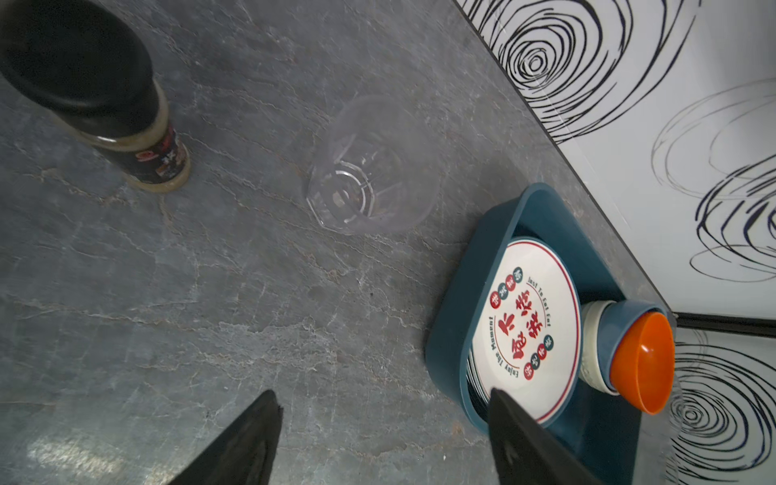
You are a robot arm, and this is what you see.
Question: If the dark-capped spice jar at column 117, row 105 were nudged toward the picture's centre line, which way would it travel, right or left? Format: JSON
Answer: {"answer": "right"}

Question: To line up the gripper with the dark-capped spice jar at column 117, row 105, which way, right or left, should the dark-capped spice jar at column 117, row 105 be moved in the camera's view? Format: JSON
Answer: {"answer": "right"}

